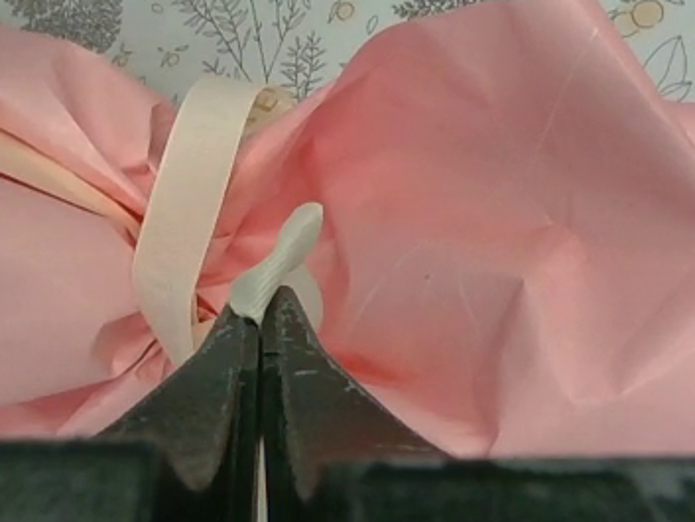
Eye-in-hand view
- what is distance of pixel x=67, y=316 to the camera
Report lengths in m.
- About 0.227 meters
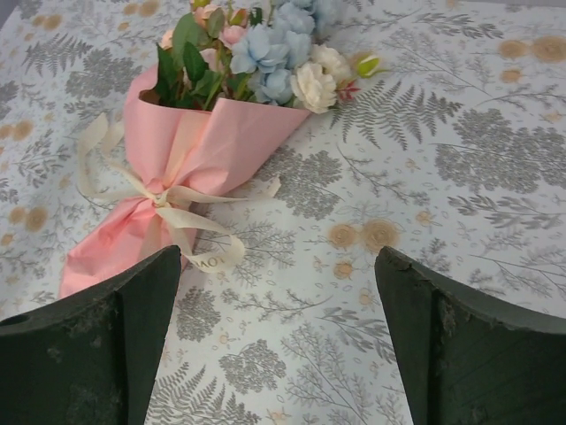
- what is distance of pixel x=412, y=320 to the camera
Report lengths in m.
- About 0.110 meters
